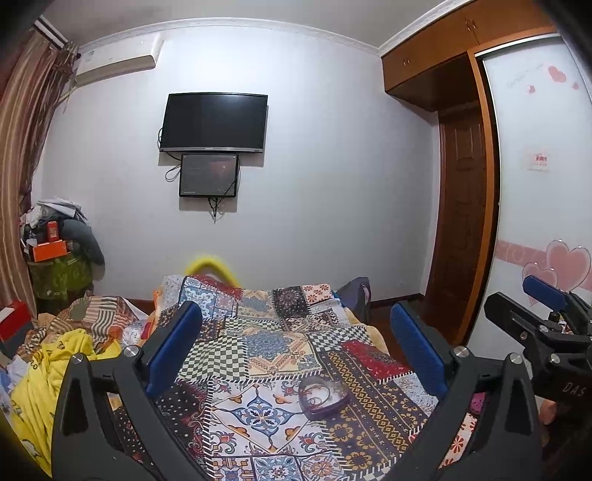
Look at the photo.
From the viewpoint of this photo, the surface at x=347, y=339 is 63 cm away.
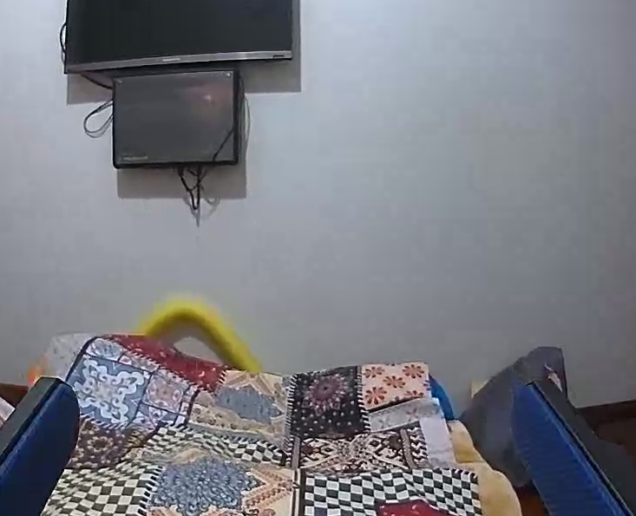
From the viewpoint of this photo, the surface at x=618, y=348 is 176 cm away.
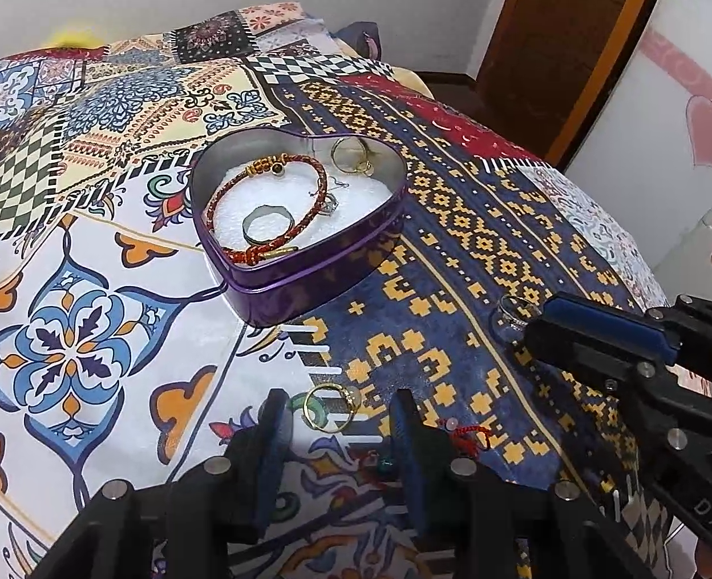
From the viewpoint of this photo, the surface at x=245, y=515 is 6 cm away.
